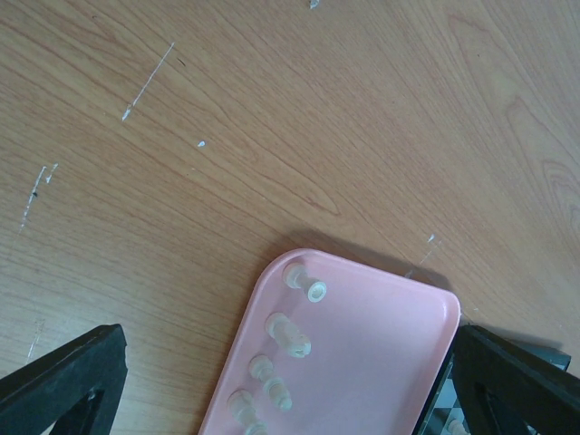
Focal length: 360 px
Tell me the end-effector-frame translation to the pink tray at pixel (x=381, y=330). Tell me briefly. Go 79 millimeters right, 140 millimeters down and 161 millimeters forward.
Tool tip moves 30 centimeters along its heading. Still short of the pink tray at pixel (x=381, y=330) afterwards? Nope.
